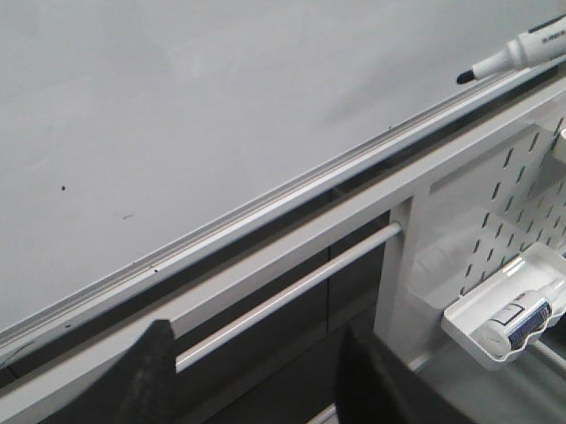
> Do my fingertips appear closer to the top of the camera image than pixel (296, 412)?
yes
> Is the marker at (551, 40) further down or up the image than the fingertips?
up
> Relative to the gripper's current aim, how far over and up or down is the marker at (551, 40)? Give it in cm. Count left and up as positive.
(-11, 7)
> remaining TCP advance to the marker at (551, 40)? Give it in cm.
10
